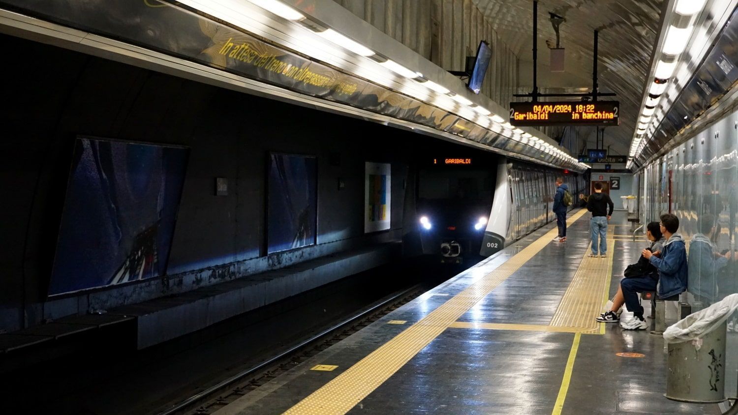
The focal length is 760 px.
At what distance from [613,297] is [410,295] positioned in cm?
603

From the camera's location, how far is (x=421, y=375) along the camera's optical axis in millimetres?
5672

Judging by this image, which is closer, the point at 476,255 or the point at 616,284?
the point at 616,284

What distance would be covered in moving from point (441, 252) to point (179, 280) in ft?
24.5

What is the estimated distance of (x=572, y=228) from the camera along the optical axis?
2412 cm

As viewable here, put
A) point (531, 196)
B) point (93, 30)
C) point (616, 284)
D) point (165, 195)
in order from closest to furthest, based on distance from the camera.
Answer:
point (93, 30), point (165, 195), point (616, 284), point (531, 196)

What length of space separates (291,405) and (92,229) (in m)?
3.78

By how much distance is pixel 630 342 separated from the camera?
22.5 feet

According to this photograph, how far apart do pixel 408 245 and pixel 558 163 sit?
59.4 feet

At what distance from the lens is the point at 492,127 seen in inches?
625

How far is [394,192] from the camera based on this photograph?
18969 mm

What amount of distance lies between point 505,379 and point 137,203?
4861 mm

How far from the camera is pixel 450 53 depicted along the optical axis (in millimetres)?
14742

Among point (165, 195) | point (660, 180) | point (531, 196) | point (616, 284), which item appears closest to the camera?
point (165, 195)

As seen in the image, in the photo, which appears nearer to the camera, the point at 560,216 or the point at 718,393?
the point at 718,393

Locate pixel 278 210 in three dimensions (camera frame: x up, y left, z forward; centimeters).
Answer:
(-4, 144, 1211)

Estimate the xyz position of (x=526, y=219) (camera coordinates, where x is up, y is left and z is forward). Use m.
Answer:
(-0.32, -4.24, 20.34)

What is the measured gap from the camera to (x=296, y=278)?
11672mm

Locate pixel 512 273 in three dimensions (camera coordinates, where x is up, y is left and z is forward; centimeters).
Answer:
(-104, -224, 1184)

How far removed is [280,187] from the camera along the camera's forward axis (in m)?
12.1

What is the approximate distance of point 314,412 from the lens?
4.79 metres

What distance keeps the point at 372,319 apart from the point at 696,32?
7966 millimetres

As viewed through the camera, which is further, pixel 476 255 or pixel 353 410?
pixel 476 255
